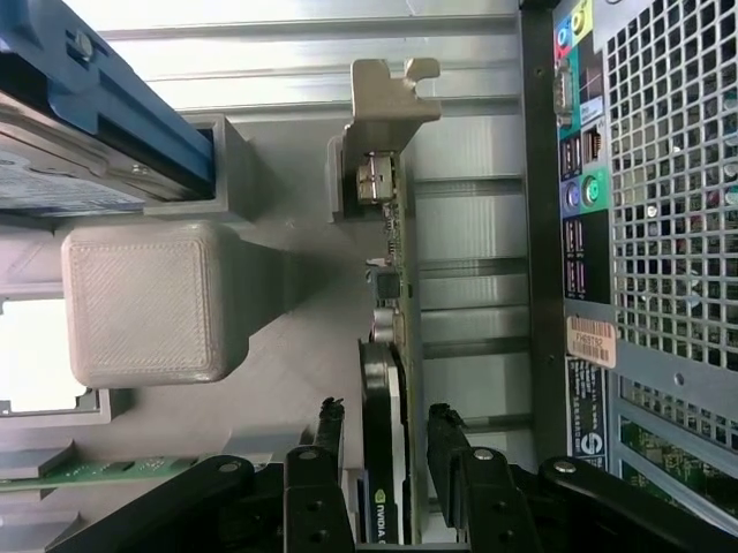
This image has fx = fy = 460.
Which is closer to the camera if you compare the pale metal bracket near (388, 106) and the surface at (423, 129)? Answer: pale metal bracket near (388, 106)
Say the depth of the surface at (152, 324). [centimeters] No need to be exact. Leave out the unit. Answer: 8
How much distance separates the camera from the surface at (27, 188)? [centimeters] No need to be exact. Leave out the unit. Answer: 14
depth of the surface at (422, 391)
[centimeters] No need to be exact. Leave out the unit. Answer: 23
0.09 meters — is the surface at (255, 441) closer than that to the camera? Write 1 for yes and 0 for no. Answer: 0
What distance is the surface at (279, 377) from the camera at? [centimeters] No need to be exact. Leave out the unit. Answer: 22
